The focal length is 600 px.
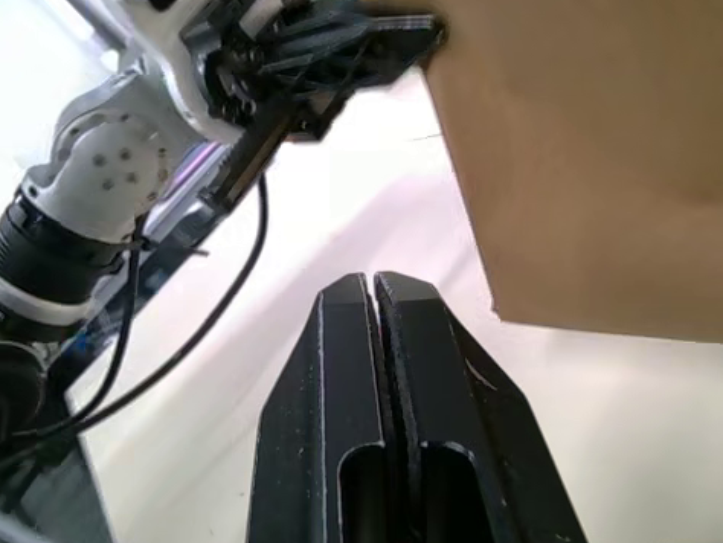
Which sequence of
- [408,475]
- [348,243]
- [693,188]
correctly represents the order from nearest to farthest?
[408,475] → [693,188] → [348,243]

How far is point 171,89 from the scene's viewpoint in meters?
0.220

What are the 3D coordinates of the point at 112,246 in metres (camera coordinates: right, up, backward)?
(-0.117, 0.012, -0.277)

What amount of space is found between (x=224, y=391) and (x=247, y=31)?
278 millimetres

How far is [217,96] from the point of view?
0.706 ft

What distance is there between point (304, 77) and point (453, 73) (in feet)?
0.176

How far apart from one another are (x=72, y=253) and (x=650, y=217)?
23.4 cm

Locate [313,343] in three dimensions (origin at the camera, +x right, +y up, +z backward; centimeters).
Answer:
(-0.6, -0.9, -7.6)

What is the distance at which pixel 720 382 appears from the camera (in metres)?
0.197

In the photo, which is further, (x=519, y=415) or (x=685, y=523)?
(x=685, y=523)

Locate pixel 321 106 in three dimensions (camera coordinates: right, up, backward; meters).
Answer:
(-0.015, 0.058, -0.212)

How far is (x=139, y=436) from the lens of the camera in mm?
450

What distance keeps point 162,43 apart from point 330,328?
0.559ft

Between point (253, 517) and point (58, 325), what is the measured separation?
10.28 inches

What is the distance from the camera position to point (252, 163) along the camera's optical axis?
0.677ft

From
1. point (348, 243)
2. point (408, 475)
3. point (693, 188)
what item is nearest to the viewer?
point (408, 475)

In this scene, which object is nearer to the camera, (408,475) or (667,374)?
(408,475)

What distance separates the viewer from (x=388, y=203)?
0.457 metres

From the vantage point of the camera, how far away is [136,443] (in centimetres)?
44.6

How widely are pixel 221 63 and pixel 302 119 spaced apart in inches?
1.35

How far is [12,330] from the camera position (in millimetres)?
271

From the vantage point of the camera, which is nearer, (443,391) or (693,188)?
(443,391)

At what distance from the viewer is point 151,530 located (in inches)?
13.88
